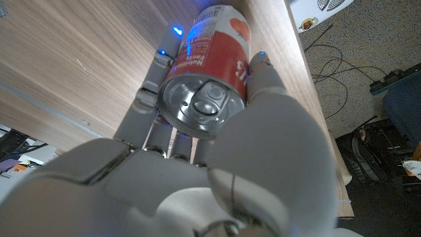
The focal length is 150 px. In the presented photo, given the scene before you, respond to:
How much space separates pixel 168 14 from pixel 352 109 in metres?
1.553

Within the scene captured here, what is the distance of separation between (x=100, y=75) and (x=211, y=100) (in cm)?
19.8

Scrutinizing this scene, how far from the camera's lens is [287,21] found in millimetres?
134

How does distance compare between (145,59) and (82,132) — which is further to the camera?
(82,132)

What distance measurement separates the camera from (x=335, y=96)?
1096 millimetres

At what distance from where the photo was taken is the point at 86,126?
30.0 cm

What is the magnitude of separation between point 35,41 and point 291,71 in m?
0.315

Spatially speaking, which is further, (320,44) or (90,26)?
(320,44)

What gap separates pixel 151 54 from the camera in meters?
0.174

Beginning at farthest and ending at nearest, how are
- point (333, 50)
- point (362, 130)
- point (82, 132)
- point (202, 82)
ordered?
point (362, 130) > point (333, 50) > point (82, 132) > point (202, 82)

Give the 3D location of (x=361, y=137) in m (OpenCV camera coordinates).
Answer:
(1.315, 0.120, 1.246)

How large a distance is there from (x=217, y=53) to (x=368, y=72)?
1.369 metres

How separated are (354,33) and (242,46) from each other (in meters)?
1.141

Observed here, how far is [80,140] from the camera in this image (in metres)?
0.342

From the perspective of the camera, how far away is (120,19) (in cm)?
15.2

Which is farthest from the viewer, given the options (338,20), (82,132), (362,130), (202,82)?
(362,130)

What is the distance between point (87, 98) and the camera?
0.242 metres

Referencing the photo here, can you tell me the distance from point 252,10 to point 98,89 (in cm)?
23.3

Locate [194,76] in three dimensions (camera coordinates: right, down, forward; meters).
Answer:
(-0.008, -0.025, 0.085)

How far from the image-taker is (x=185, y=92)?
0.094 meters

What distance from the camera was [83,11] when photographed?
0.152 meters

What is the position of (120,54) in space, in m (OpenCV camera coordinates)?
(-0.107, -0.077, 0.179)
